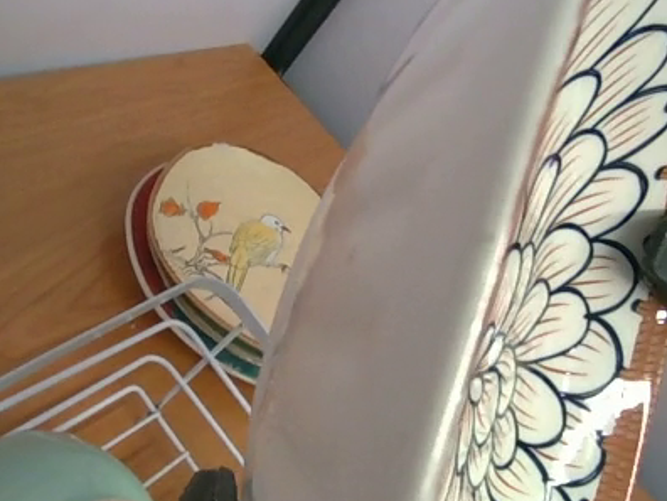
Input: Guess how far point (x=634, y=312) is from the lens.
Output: Point (x=634, y=312) lies at roughly 20.1 cm from the camera.
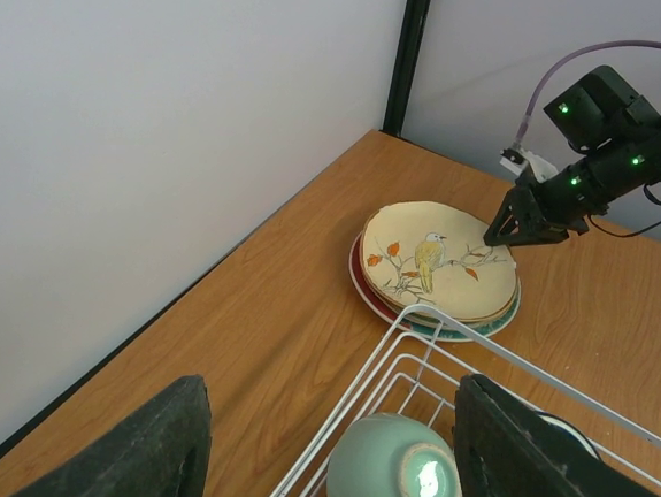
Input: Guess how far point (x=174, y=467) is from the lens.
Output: Point (x=174, y=467) lies at roughly 7.8 cm from the camera.
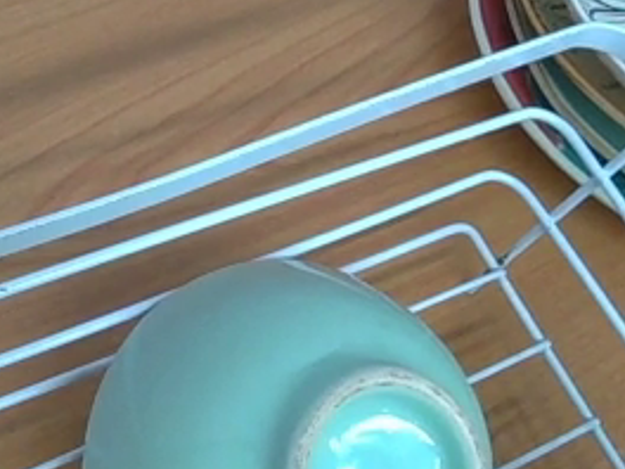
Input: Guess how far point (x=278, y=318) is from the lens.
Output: Point (x=278, y=318) lies at roughly 24.2 cm from the camera.
